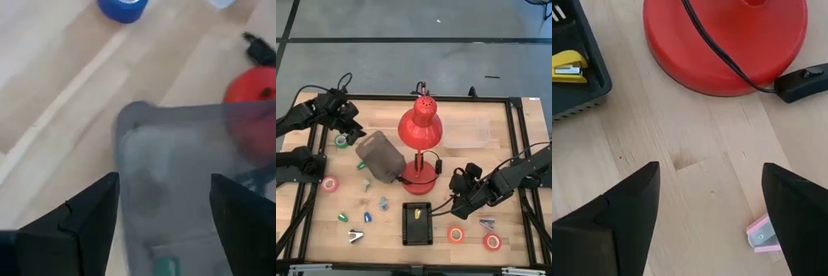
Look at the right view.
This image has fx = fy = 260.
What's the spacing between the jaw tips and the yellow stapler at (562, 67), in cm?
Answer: Roughly 18 cm
